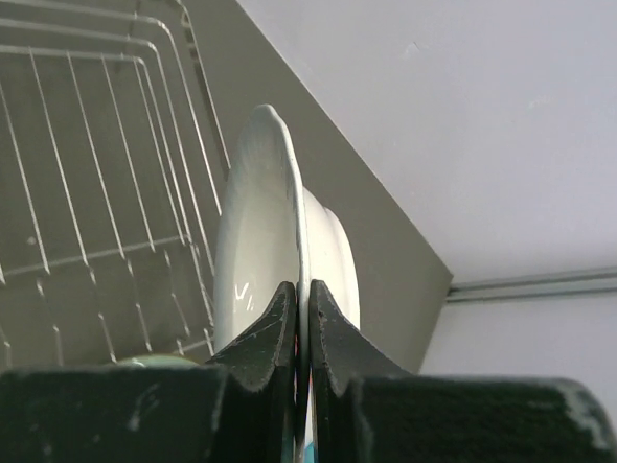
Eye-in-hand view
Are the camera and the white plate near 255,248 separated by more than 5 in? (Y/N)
Y
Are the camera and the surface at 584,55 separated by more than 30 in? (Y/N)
N
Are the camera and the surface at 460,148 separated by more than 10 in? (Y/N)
Y
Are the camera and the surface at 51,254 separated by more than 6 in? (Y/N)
Y
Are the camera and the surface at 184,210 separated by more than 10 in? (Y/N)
Y
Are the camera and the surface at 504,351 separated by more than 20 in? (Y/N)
Y
